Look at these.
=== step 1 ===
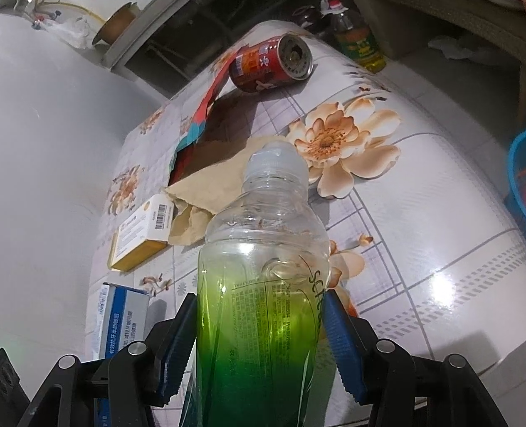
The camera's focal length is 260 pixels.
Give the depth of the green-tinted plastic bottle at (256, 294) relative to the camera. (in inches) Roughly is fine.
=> About 4 inches.
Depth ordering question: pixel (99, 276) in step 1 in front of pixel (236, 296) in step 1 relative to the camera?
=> No
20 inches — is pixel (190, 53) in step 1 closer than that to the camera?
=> No
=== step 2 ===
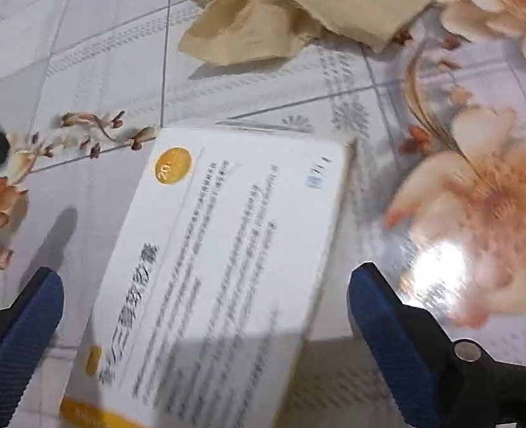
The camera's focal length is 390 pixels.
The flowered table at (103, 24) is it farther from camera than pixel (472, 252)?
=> Yes
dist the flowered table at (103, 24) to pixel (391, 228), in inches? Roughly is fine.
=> Just about 9 inches.
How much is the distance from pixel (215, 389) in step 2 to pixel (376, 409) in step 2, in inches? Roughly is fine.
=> Looks like 2 inches.
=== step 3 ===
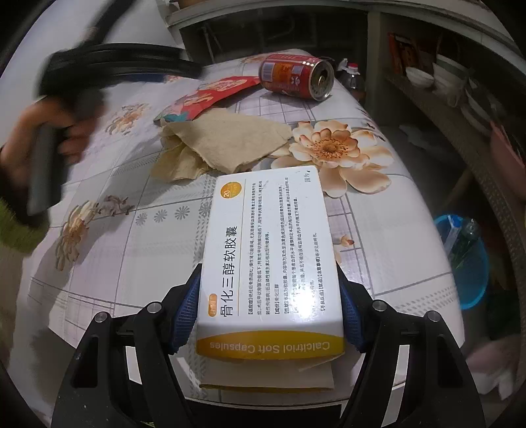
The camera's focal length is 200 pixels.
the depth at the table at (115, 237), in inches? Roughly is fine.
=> Close to 6 inches.
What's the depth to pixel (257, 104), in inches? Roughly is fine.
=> Approximately 10 inches.
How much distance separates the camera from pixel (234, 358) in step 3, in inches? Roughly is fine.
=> Roughly 3 inches from the viewpoint.
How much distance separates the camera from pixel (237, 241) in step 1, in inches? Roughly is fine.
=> The camera is 4 inches from pixel (237, 241) in step 1.
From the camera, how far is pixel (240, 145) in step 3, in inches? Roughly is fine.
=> It's roughly 7 inches from the lens.
